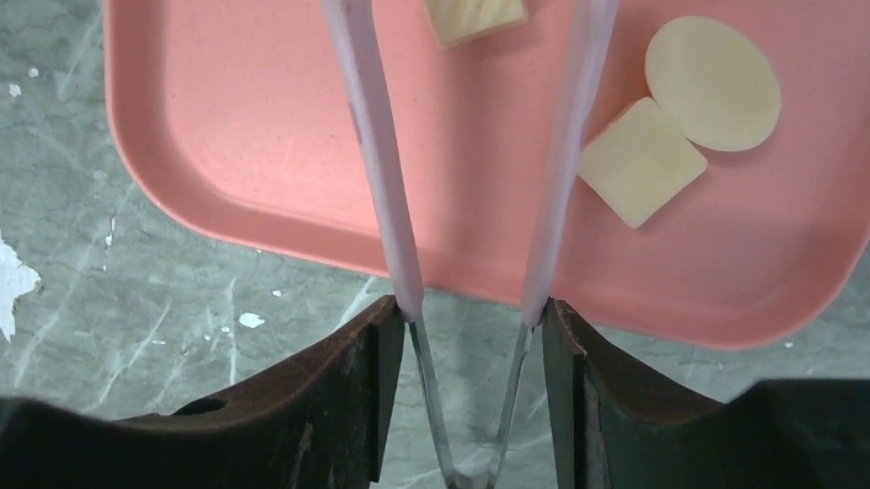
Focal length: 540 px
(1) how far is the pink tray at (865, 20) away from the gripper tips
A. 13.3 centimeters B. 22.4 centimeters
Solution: A
